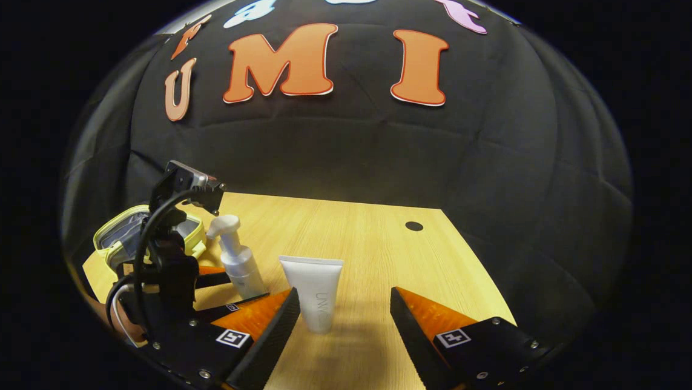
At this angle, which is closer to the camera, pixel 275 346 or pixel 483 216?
pixel 275 346

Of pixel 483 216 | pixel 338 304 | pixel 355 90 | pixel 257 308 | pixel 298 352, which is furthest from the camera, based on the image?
pixel 483 216

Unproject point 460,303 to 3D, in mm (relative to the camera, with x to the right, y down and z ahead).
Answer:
(209, 216, 252)

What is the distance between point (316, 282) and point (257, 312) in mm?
69

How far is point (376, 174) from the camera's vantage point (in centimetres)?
56.5

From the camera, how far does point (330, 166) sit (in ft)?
1.85

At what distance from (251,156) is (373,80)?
0.44m

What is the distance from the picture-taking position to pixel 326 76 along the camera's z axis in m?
0.42

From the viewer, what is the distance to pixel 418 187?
0.57 m

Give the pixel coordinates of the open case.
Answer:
(135,238)

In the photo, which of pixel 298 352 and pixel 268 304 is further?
pixel 298 352

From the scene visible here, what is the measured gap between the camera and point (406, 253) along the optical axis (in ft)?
1.31

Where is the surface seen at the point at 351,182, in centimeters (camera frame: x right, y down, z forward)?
(1.7, -4.2, 58.8)

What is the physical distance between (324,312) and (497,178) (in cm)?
65.3

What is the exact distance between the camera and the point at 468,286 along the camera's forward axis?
0.29m

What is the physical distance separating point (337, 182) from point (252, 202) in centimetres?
29.7

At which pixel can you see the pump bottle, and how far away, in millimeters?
(236, 259), 189 millimeters

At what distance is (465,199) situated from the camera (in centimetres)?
56.2

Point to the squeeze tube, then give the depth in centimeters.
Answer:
[315, 290], 15.7 centimeters

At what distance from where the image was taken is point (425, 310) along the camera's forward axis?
0.309 ft
